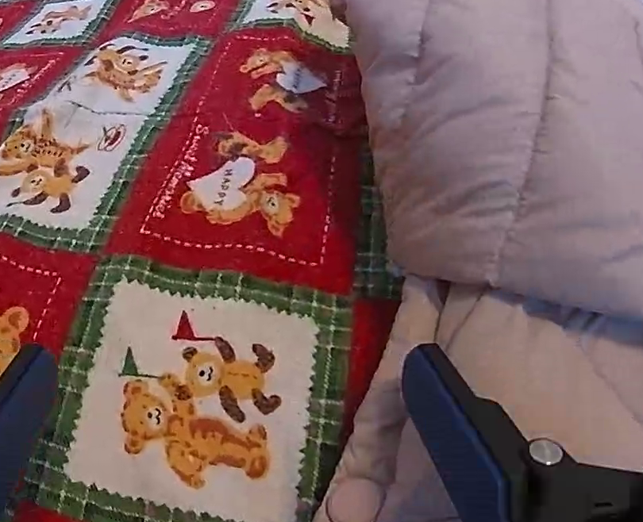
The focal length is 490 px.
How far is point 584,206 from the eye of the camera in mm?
125

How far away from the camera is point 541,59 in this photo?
0.14 meters

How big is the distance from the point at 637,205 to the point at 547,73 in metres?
0.05

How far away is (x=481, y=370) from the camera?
0.12 metres

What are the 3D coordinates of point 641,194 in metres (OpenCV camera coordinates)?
(0.098, -0.017, 0.123)

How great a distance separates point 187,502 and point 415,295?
0.296 ft

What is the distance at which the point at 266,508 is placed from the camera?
128mm

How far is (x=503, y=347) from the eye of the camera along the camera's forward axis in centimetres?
12.1

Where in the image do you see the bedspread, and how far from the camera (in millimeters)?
[63, 143], 207 millimeters

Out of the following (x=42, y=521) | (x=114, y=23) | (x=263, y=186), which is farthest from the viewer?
(x=114, y=23)

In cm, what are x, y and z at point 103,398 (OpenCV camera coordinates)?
(-6.7, 4.5, 14.0)

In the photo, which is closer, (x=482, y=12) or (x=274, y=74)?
(x=482, y=12)

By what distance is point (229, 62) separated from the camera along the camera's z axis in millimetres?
251

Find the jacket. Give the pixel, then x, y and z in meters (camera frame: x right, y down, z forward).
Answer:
[579,161], at (0.078, -0.027, 0.128)

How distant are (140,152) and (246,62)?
0.09 m

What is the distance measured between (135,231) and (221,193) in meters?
0.04

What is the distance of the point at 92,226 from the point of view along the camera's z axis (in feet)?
0.59

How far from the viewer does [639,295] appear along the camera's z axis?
115mm

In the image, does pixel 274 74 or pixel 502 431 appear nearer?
pixel 502 431
